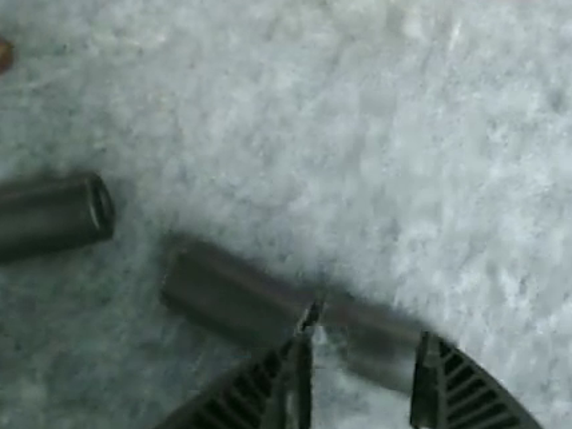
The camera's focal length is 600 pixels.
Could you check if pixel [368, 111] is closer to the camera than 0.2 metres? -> yep
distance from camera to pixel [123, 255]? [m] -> 0.160 metres
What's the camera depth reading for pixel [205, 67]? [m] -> 0.174 metres
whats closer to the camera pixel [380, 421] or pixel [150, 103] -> pixel [380, 421]
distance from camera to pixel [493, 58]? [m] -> 0.173 metres
